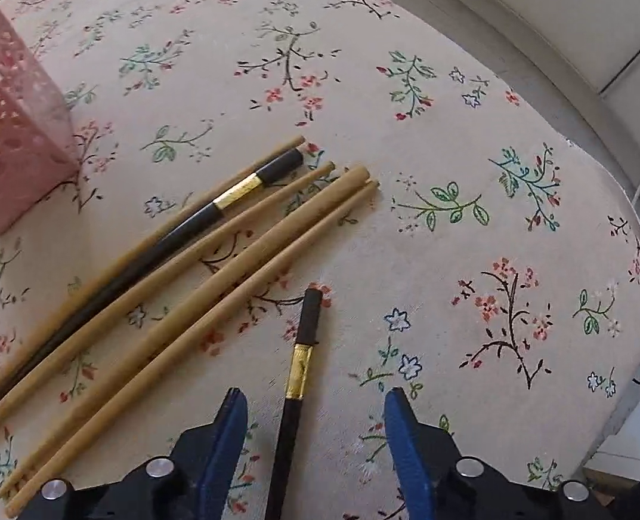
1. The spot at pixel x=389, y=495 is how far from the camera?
0.118 meters.
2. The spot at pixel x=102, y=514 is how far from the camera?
0.055 meters.
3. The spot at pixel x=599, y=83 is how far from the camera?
0.426 meters.
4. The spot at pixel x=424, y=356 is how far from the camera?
0.135 meters.
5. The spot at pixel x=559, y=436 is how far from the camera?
0.126 meters.
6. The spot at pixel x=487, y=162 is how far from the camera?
0.164 meters.
